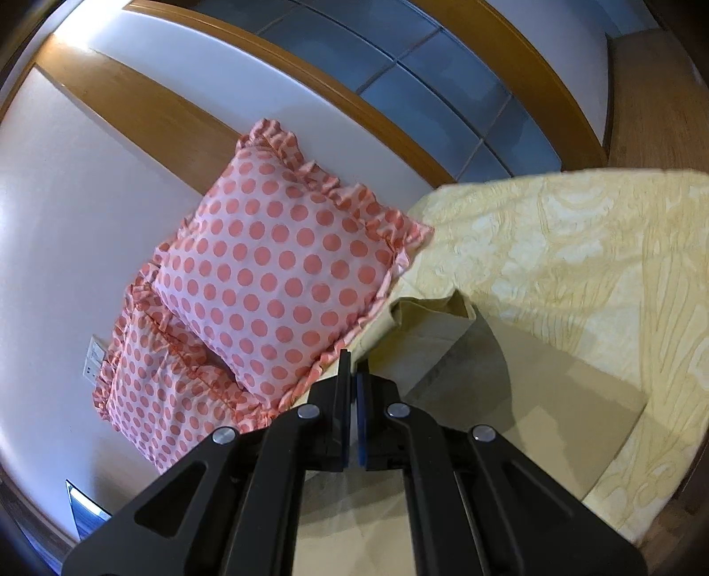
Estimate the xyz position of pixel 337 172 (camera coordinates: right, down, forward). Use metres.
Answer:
(-0.039, -0.283, 0.614)

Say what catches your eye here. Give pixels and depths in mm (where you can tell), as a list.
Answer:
- wall socket [93, 358]
- pants [522, 399]: 143 mm
- wood-framed window [443, 79]
- yellow patterned bedspread [590, 248]

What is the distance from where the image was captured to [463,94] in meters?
1.01

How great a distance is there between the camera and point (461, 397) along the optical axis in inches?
7.33

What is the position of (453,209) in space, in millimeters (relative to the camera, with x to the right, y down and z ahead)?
(152, -124, 384)

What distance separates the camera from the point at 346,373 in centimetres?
10.5

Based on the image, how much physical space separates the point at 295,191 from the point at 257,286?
17.3 centimetres

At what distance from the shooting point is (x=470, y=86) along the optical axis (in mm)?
1004

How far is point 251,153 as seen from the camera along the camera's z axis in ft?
1.50

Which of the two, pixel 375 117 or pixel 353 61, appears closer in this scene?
pixel 375 117

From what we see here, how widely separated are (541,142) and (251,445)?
5.915ft

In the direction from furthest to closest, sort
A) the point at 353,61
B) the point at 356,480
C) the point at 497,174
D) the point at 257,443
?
the point at 497,174 → the point at 353,61 → the point at 356,480 → the point at 257,443

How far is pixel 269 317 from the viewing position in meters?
0.42

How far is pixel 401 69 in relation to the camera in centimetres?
91.5

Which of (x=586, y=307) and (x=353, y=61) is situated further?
(x=353, y=61)

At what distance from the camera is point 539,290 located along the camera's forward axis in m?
0.18

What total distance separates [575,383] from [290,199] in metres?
0.45

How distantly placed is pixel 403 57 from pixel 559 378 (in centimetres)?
136.4
